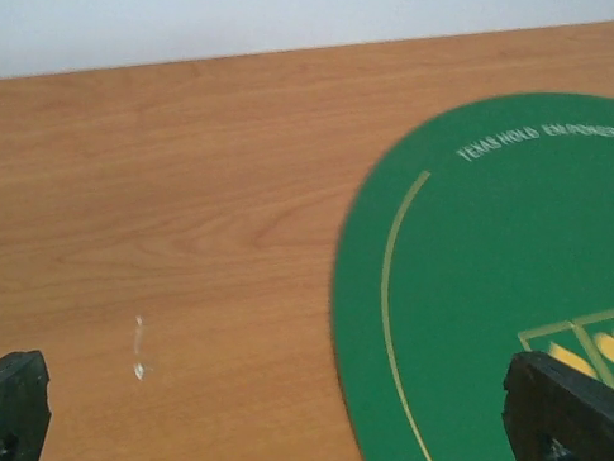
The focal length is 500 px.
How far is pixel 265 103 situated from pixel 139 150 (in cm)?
11.7

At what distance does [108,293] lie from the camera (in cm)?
32.2

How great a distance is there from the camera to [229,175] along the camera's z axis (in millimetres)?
384

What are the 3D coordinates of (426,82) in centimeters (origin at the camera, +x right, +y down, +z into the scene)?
(11.2, -14.0, 46.9)

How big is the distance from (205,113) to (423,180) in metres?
0.190

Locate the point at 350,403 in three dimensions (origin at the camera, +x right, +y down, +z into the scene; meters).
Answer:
(0.025, 0.104, 0.305)

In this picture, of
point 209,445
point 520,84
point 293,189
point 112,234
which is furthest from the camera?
point 520,84

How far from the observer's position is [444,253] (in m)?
0.371

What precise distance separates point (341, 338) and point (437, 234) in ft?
0.373

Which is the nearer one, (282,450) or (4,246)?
(282,450)

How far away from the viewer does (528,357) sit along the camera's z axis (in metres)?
0.094

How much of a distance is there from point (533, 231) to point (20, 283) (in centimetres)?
37.3

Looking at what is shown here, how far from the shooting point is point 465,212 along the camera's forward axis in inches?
15.50

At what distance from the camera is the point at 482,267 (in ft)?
1.211

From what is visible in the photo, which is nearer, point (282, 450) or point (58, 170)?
point (282, 450)

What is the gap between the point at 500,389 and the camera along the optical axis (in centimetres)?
32.3

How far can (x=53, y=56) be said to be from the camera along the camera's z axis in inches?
16.18

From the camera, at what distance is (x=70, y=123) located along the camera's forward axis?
391 mm

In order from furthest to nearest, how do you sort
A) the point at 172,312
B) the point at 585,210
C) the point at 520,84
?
the point at 520,84 → the point at 585,210 → the point at 172,312

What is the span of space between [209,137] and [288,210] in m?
0.094

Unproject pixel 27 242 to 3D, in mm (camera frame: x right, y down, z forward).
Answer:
(-195, 9, 332)

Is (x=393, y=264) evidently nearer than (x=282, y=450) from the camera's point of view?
No

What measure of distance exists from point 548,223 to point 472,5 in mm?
235
